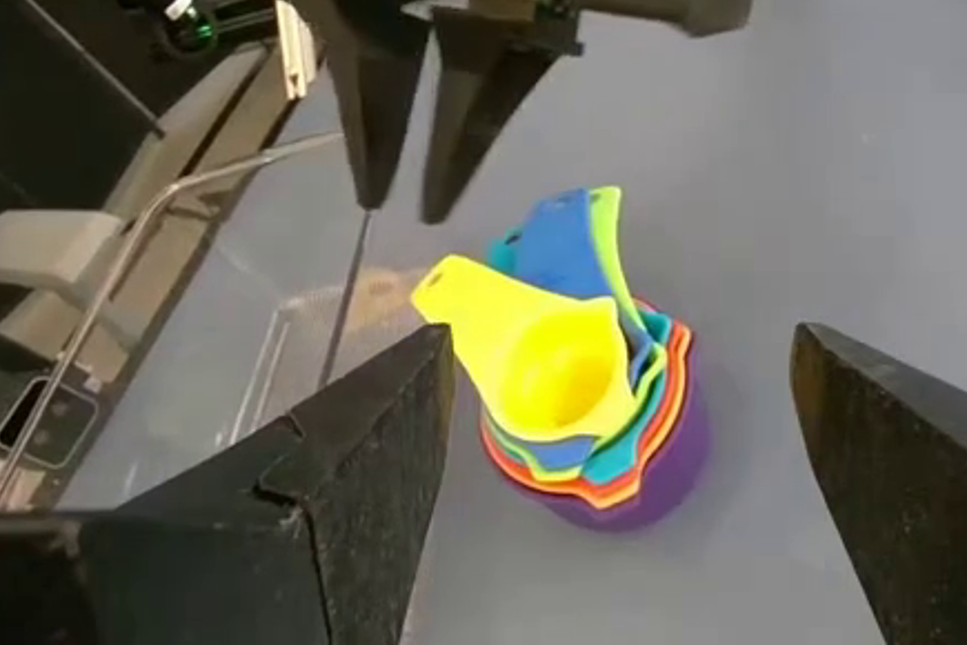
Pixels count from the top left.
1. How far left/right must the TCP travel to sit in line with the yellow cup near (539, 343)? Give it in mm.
left 22
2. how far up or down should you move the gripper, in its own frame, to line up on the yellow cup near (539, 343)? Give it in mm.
down 73
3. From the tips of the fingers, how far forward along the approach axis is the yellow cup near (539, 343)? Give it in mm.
141
